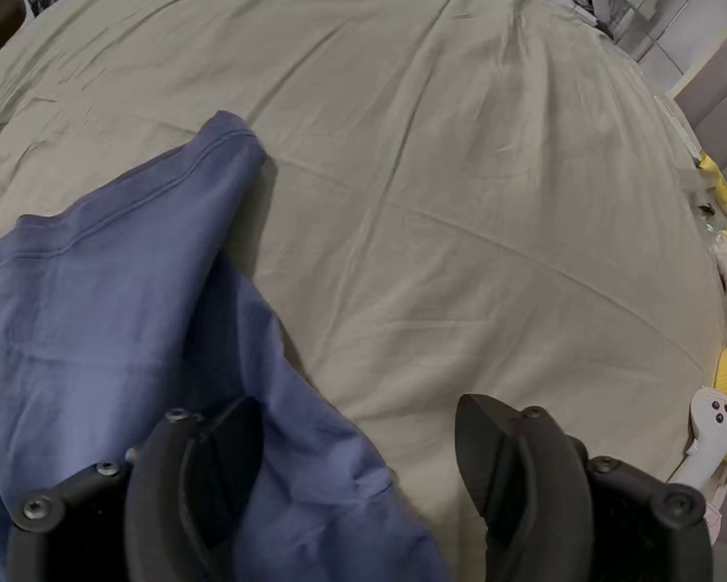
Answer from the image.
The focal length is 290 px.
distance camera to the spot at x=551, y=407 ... 10.4 cm
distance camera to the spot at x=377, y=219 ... 11.3 cm
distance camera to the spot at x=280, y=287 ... 10.2 cm
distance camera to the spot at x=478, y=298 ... 11.1 cm
